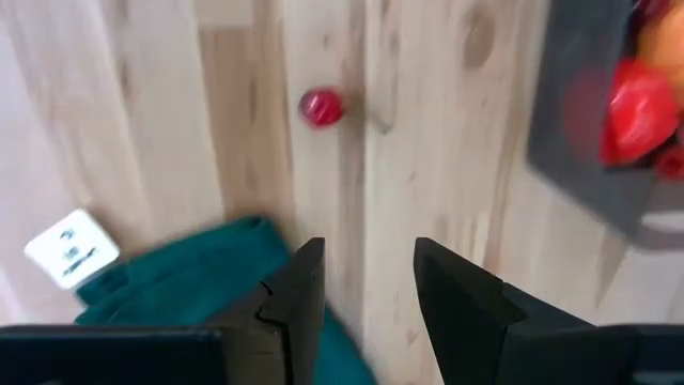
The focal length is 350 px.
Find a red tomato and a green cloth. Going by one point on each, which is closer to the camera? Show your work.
Red tomato: pixel (642, 121), depth ≈ 17.0 cm
Green cloth: pixel (182, 282), depth ≈ 21.3 cm
Comparison: 17.0 < 21.3
Closer to the camera: red tomato
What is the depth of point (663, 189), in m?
0.214
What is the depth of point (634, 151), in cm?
17.8
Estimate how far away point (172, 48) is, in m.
0.179
